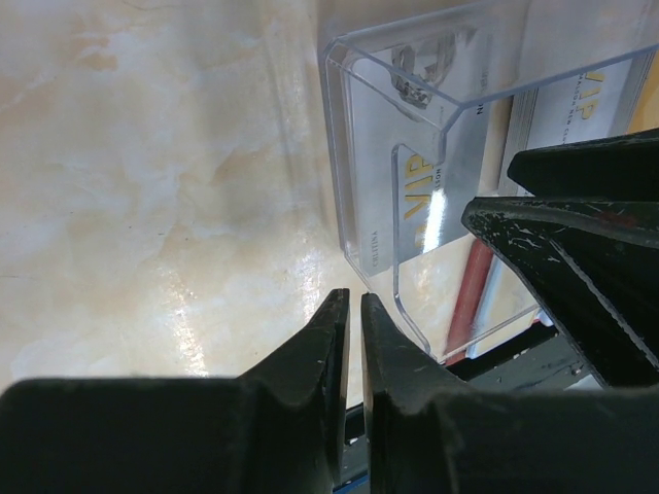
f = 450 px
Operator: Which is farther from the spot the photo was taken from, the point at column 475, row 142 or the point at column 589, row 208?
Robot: the point at column 475, row 142
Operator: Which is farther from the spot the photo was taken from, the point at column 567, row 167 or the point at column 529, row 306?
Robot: the point at column 529, row 306
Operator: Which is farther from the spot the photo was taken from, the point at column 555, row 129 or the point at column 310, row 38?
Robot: the point at column 555, row 129
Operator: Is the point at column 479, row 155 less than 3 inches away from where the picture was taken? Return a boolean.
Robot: false
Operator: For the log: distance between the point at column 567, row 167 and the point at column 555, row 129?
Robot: approximately 1.4 inches
